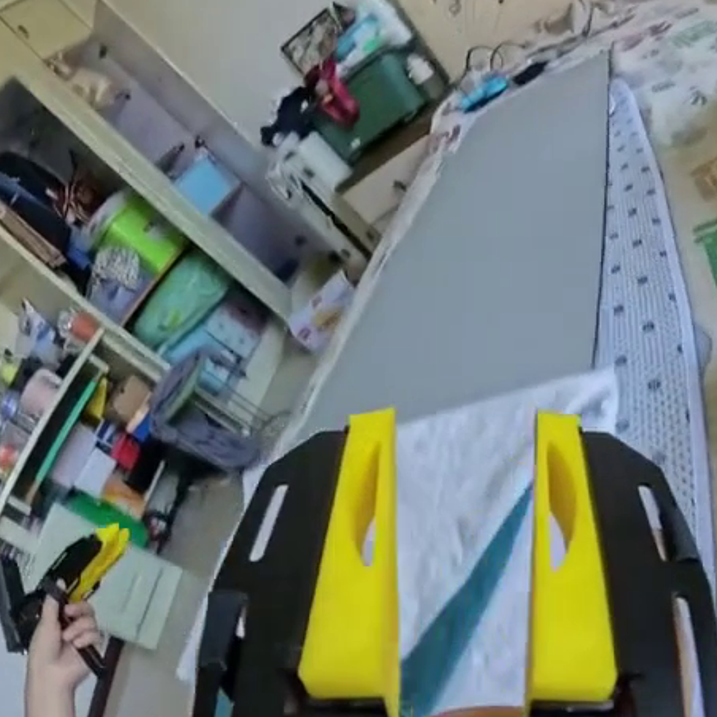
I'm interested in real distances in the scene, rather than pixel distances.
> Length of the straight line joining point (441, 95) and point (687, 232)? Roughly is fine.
Approximately 2.2 m
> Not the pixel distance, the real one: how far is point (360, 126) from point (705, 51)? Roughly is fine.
Approximately 1.9 m
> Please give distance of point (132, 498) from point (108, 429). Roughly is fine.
Approximately 0.5 m
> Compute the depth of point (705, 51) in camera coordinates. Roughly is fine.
Approximately 0.8 m
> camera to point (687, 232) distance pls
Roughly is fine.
Approximately 0.5 m
